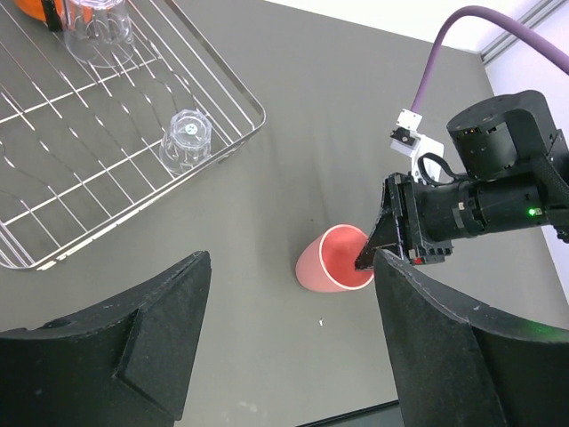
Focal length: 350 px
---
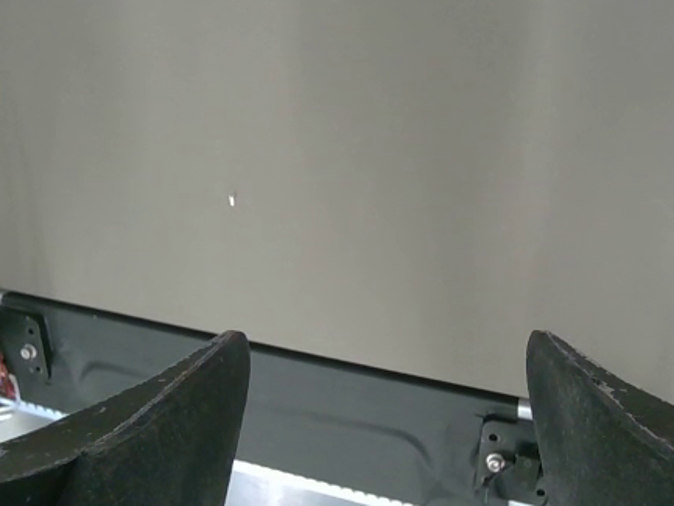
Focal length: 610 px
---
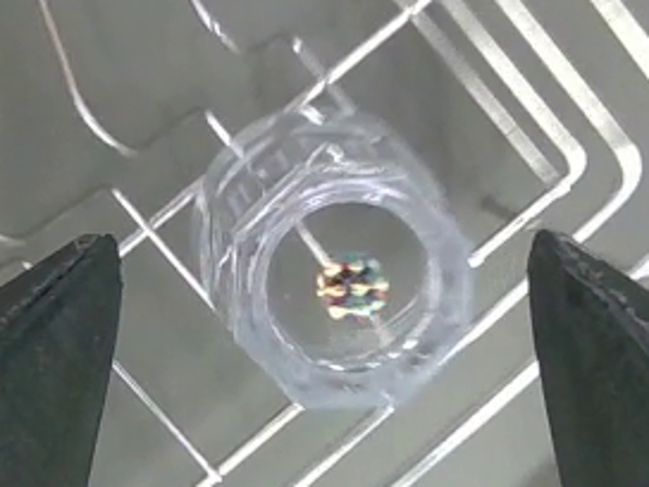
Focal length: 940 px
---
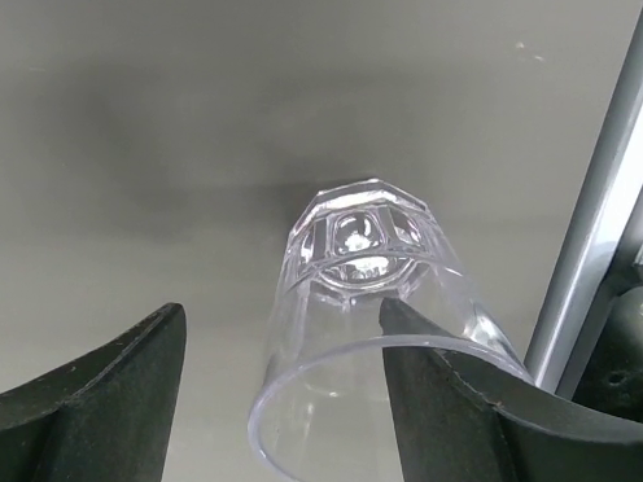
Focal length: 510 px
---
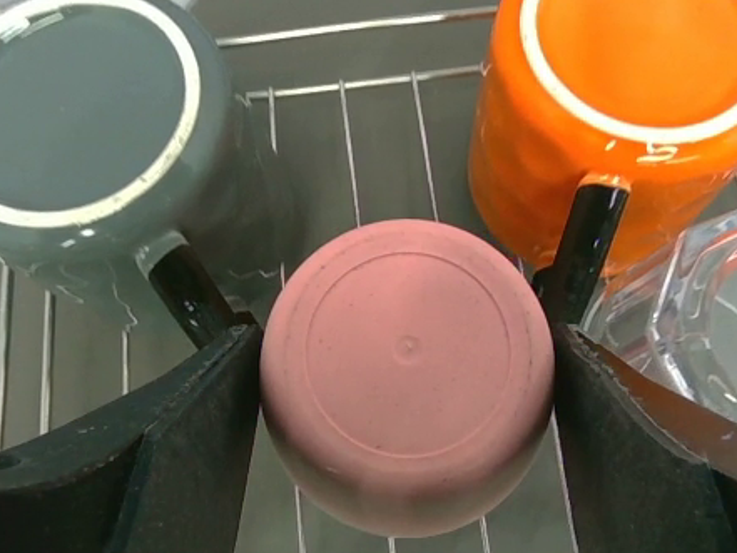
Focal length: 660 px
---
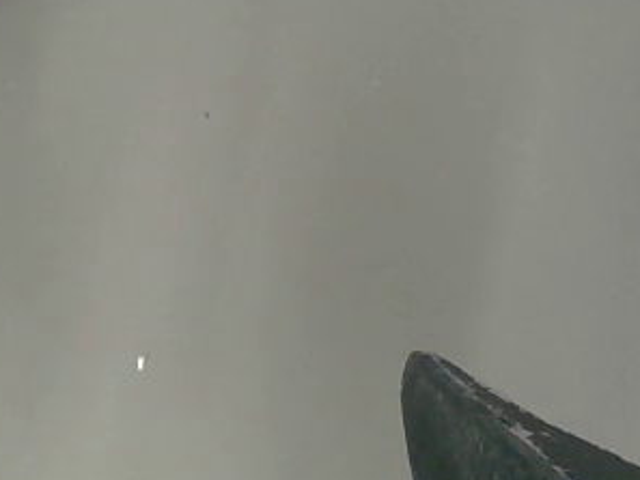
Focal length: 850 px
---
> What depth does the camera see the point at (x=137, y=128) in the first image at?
45.9cm
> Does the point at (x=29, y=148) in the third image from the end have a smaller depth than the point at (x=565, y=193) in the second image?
Yep
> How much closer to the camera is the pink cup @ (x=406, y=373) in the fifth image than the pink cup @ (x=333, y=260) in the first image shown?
33.9cm
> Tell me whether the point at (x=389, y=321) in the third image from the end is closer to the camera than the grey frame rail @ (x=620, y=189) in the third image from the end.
Yep
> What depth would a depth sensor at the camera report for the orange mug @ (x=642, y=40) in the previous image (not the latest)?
17.2cm
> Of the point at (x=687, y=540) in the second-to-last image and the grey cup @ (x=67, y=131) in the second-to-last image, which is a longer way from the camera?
The grey cup @ (x=67, y=131) in the second-to-last image
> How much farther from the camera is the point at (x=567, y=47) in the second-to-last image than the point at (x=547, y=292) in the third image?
3.2cm
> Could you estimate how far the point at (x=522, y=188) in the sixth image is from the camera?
43.4cm
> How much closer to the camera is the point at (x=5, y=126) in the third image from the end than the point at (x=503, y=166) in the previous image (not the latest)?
6.2cm
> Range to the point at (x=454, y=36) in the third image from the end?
13.1cm
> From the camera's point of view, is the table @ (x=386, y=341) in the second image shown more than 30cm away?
Yep
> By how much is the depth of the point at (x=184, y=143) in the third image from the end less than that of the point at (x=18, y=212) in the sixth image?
37.6cm
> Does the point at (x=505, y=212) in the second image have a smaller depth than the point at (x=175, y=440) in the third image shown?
Nope
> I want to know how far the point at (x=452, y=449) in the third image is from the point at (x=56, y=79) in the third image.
15.5cm
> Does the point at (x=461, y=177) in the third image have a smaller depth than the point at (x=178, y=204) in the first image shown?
Yep
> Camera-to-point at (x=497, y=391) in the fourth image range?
8.7cm
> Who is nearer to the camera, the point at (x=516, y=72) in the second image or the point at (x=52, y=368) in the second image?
The point at (x=516, y=72) in the second image
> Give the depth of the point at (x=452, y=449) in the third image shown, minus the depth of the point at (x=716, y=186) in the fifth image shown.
10.6cm
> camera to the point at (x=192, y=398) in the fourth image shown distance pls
22.0cm
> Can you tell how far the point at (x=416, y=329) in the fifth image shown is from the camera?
12.5cm
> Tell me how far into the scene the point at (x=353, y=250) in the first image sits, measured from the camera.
44.9cm
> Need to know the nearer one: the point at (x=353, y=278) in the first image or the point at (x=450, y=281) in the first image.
The point at (x=353, y=278) in the first image
